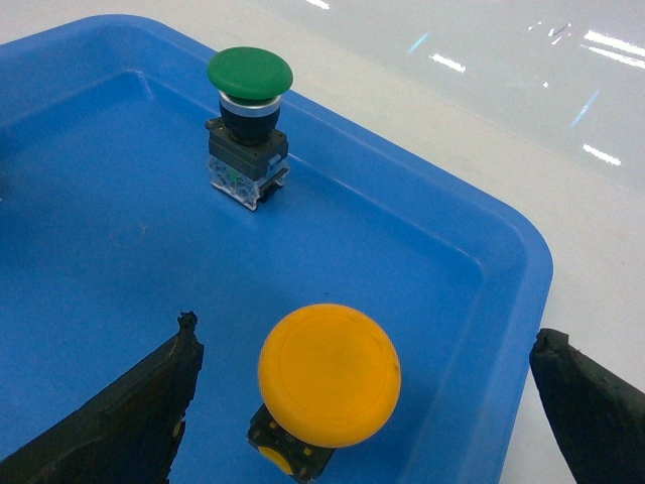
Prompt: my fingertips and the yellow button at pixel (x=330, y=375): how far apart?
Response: Around 0.012 metres

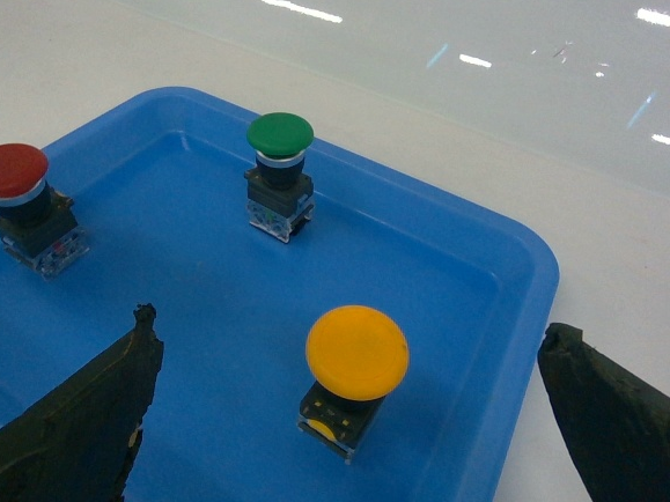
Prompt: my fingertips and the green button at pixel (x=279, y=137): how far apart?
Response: Around 0.175 metres

